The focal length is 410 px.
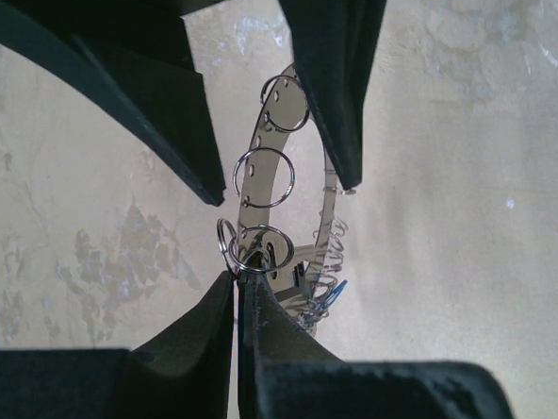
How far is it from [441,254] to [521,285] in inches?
2.18

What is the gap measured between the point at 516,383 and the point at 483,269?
0.272 ft

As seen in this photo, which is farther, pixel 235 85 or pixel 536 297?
pixel 235 85

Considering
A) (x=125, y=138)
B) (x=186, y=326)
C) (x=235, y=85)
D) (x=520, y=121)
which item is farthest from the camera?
(x=125, y=138)

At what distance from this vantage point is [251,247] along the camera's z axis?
0.151m

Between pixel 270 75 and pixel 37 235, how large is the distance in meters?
0.349

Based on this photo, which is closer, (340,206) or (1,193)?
(340,206)

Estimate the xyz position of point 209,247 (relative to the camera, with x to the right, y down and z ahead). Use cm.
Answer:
(-6.6, 3.6, 38.4)

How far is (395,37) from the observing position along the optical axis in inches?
12.19

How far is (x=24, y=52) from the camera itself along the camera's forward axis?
0.113 metres

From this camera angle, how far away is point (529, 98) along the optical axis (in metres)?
0.278

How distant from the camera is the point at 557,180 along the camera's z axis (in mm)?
275

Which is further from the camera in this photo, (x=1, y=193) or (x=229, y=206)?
(x=1, y=193)

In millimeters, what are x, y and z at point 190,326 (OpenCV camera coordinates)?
(-20, 26, 91)

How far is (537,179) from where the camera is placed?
27.9 cm

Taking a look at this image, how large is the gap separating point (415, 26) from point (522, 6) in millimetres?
69

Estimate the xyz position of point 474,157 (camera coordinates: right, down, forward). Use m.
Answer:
(0.140, -0.037, 0.293)

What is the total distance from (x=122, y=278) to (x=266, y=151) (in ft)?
1.100

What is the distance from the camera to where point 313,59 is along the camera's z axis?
0.350 feet

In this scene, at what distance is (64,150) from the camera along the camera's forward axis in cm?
45.5

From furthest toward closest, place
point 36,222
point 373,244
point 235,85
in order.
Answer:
point 36,222, point 235,85, point 373,244

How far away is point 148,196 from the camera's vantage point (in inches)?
16.12

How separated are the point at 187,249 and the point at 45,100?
0.849 ft
